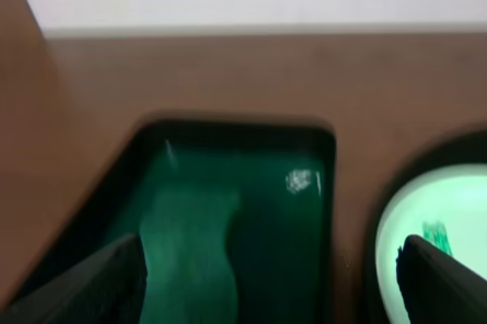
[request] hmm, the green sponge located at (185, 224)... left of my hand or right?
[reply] left
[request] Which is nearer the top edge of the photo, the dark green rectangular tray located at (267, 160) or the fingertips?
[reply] the dark green rectangular tray located at (267, 160)
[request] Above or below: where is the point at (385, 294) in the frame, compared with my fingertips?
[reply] below
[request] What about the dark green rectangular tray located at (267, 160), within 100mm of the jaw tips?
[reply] no
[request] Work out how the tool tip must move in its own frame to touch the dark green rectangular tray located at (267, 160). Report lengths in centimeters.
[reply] 0.4cm left, then 10.8cm down, then 22.4cm forward
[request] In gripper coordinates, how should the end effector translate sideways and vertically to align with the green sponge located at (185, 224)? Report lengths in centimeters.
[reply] 7.0cm left, then 12.5cm down
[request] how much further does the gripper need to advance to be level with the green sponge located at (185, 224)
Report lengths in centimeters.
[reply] about 15.2cm
